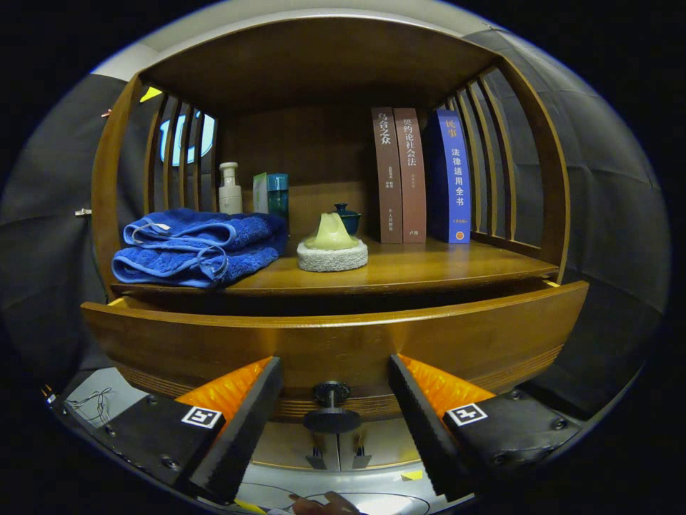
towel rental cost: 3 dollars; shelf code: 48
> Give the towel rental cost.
3 dollars
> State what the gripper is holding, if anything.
The gripper is open and isn't holding anything.
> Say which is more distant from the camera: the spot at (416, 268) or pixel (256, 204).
pixel (256, 204)
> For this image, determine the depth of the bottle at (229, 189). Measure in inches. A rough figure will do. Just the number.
15
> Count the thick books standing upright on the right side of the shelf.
There are three thick books standing there.
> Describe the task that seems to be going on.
The gripper seems to be opening or closing the wooden drawer by its knob.
